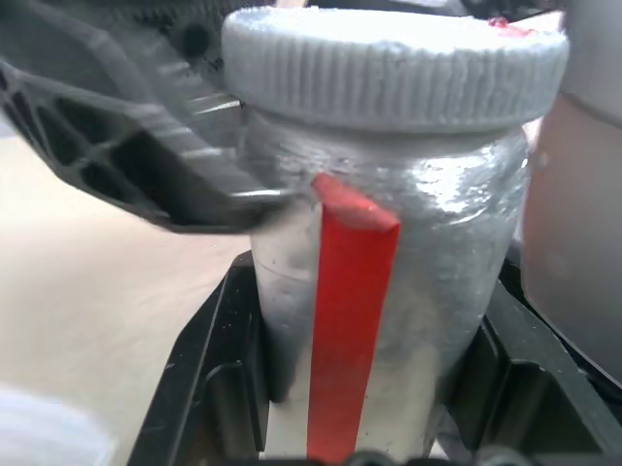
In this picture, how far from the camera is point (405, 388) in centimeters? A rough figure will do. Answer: 6
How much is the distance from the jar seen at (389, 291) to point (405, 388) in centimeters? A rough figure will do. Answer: 2
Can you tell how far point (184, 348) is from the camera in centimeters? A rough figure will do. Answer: 6
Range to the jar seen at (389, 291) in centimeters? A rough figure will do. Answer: 5
